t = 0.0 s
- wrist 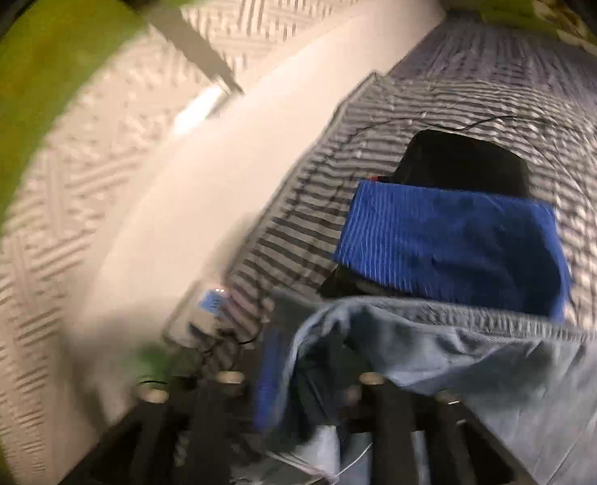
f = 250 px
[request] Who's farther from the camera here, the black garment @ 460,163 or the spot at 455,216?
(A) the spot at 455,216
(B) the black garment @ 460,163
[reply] B
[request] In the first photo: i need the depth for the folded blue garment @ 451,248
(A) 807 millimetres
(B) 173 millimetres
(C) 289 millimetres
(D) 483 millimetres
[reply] B
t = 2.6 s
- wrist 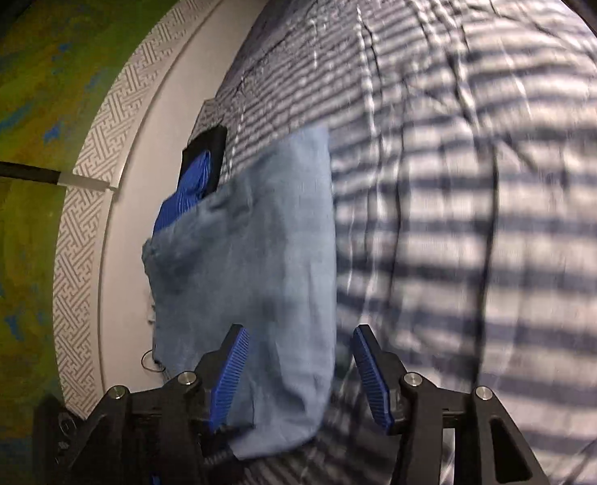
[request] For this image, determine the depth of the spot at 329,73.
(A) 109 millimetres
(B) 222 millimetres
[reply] B
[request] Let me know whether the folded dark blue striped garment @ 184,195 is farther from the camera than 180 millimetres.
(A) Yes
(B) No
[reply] A
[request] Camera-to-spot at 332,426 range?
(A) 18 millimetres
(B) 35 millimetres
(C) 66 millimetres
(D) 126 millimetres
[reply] D
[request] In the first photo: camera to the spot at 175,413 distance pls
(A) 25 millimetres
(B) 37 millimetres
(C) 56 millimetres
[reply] C
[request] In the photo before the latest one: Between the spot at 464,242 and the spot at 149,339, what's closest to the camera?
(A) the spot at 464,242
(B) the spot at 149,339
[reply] A
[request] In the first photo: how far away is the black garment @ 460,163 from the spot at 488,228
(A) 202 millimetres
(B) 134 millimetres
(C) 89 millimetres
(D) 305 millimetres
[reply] C
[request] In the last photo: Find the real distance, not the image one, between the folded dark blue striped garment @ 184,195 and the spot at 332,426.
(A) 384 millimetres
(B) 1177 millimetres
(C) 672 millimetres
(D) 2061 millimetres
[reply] A
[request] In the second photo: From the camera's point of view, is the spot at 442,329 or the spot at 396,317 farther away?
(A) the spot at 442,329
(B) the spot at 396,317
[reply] B
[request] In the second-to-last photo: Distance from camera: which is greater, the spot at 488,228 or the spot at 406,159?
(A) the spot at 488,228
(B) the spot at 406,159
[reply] B
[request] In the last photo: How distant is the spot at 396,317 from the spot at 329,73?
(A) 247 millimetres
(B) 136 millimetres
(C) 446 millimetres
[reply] A
